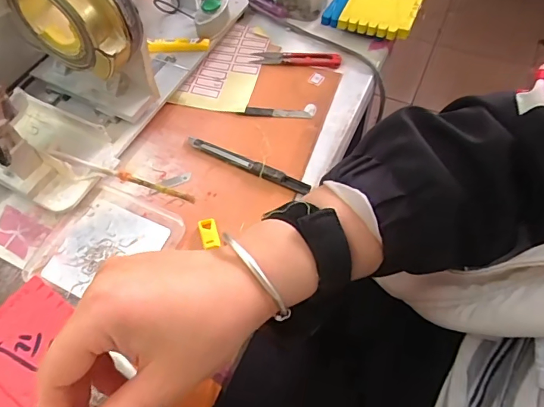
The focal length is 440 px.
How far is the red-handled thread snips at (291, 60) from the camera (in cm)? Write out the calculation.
Edges: (251, 57), (341, 61)
Physical size across the line of sight ≈ 10.5 cm
Size in the image = √((341 - 251)² + (61 - 57)²) = 90 px
Depth = focal length · physical size / size in the image = 440 · 10.5 / 90 = 51.3 cm
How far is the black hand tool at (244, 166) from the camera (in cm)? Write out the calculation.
Edges: (188, 138), (308, 191)
Physical size across the line of sight ≈ 12.7 cm
Size in the image = √((308 - 188)² + (191 - 138)²) = 131 px
Depth = focal length · physical size / size in the image = 440 · 12.7 / 131 = 42.7 cm
